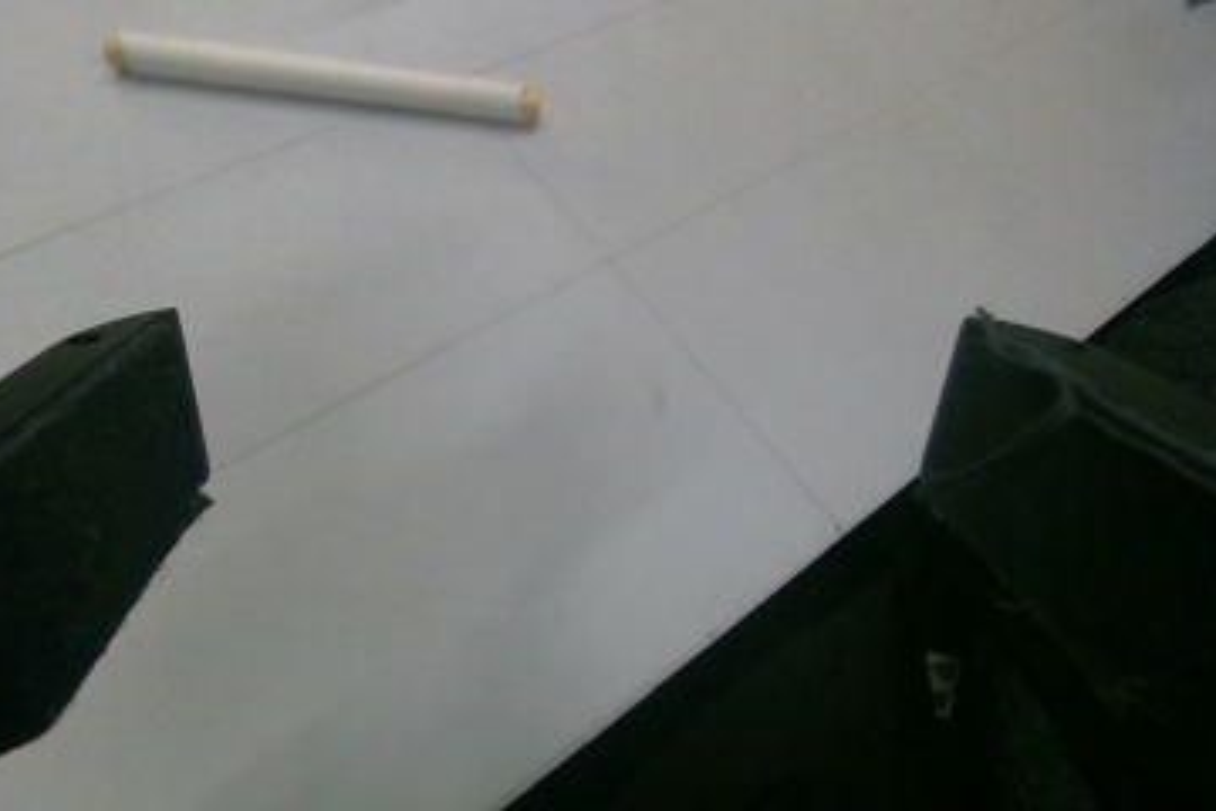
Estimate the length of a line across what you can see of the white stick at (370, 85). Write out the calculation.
Real span: about 14.6 cm
Opposite edges: (105, 51), (540, 107)
Span in pixels = sqrt((540 - 105)^2 + (107 - 51)^2) = 439 px
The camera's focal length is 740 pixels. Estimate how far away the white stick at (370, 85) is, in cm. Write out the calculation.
Depth = focal length * real span / span in pixels = 740 * 14.6 / 439 = 24.6 cm
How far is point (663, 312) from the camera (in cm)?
23.0
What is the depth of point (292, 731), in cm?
16.5
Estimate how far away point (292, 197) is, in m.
0.233
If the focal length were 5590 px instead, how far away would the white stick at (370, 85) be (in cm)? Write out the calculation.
Depth = focal length * real span / span in pixels = 5590 * 14.6 / 439 = 185.9 cm
